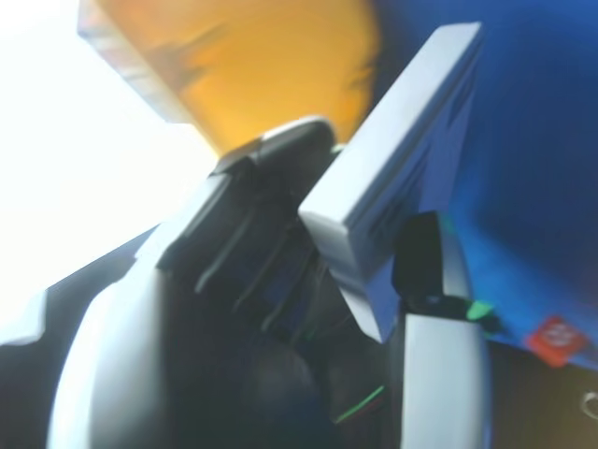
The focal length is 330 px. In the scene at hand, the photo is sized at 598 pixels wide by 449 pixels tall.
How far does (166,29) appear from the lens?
160mm

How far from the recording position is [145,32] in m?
0.157
